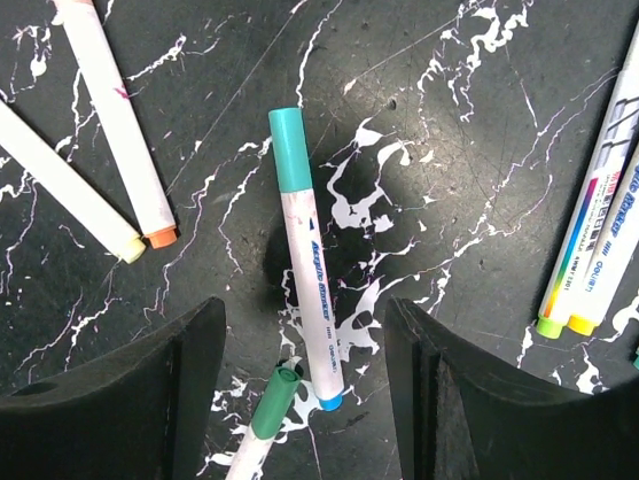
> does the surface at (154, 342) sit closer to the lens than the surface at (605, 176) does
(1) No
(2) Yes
2
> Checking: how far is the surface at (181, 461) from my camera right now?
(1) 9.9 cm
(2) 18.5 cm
1
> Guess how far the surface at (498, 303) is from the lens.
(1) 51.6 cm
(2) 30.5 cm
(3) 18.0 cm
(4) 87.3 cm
3
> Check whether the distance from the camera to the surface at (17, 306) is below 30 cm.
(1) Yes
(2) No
1
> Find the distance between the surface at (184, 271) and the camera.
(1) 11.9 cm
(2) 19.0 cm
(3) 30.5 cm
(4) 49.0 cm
2
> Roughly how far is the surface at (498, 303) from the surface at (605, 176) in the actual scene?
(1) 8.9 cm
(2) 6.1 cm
2
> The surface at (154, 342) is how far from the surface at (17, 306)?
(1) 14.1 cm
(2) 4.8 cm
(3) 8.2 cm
1
